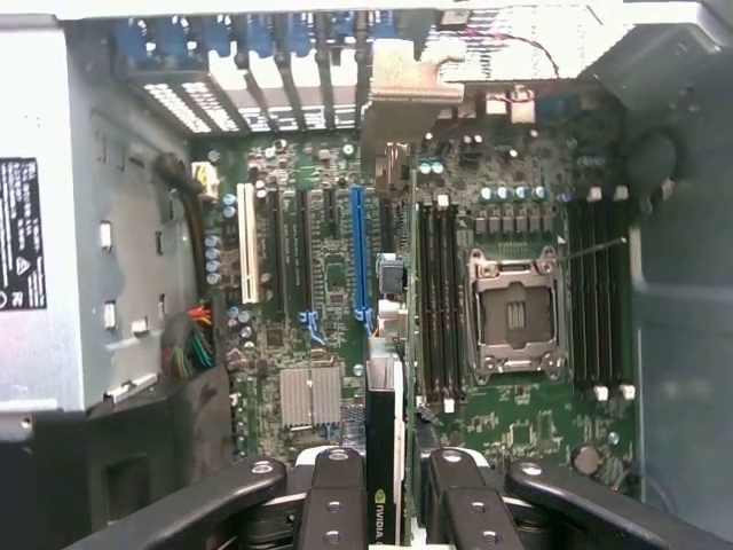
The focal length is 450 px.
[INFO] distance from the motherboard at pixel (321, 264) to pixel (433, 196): 0.10 meters.
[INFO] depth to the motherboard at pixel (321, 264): 0.34 meters.
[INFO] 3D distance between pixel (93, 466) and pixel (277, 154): 0.23 meters.
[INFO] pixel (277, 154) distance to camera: 0.34 meters.
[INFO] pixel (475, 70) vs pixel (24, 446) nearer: Pixel (24, 446).
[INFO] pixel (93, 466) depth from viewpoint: 0.19 meters.
